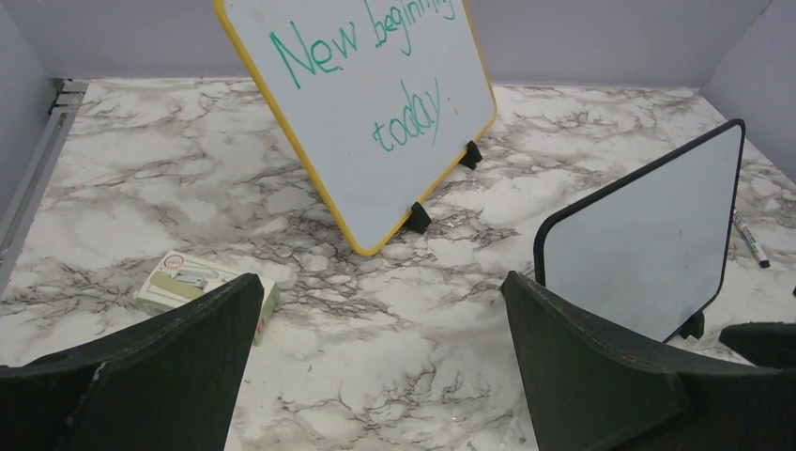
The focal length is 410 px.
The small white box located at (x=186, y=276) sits 29.9 cm from the gripper's fingertips.
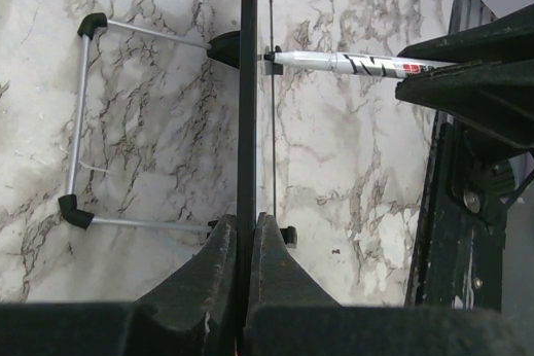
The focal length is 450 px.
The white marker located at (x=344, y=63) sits 10.0 cm from the gripper's fingertips.
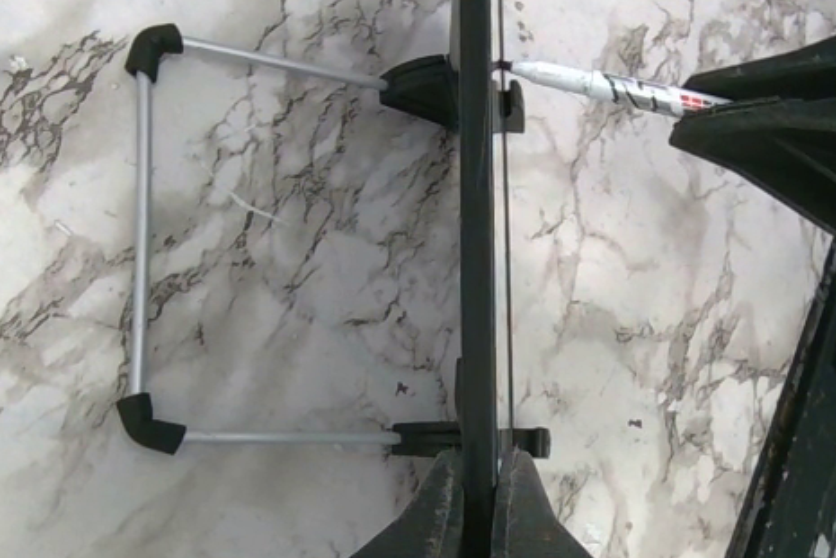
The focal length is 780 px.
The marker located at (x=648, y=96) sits 18.5 cm from the gripper's fingertips.
